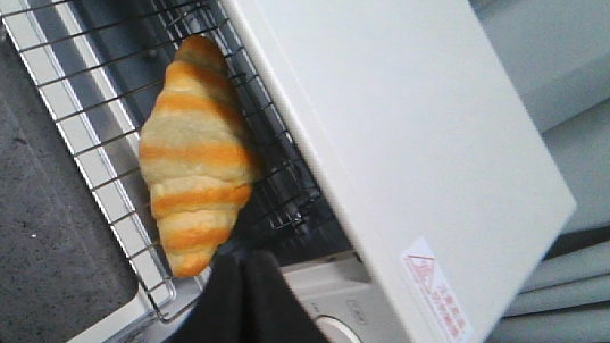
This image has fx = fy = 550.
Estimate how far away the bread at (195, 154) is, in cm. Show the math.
True size ≈ 12.4 cm
Endpoints: (169, 65), (222, 242)
Size in the image = sqrt((222 - 169)^2 + (242 - 65)^2) = 185 px
Depth = focal length * true size / size in the image = 550 * 12.4 / 185 = 36.9 cm
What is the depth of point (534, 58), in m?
0.459
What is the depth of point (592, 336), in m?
0.542
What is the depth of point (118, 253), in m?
0.392
